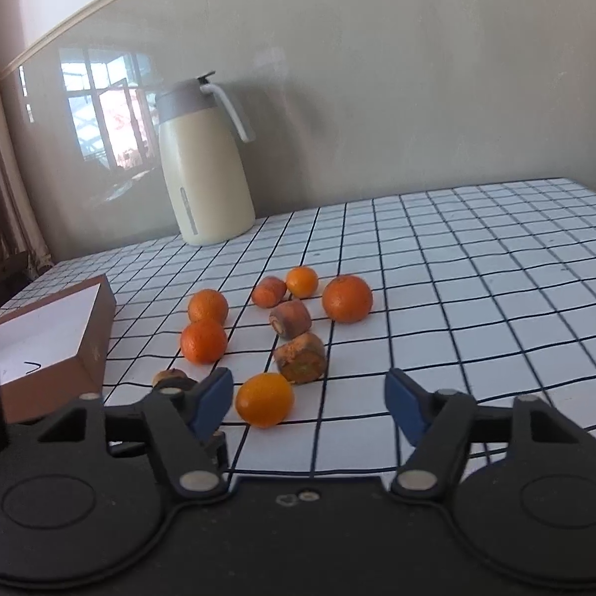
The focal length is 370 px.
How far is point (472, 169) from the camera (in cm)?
61.1
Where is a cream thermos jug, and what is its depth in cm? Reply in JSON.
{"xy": [201, 162], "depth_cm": 53.7}
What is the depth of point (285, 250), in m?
0.501
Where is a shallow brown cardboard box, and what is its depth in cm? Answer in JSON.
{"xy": [44, 390], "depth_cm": 25.6}
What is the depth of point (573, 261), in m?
0.312
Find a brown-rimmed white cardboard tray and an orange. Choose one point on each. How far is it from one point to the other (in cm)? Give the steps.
Brown-rimmed white cardboard tray: at (49, 346), depth ≈ 38.5 cm
Orange: at (264, 400), depth ≈ 21.5 cm
Gap across the image ≈ 30.7 cm
Depth gap = 38.5 - 21.5 = 17.0 cm
Distance = sqrt(gap across the image^2 + depth gap^2) = sqrt(30.7^2 + 17.0^2) = 35.1 cm
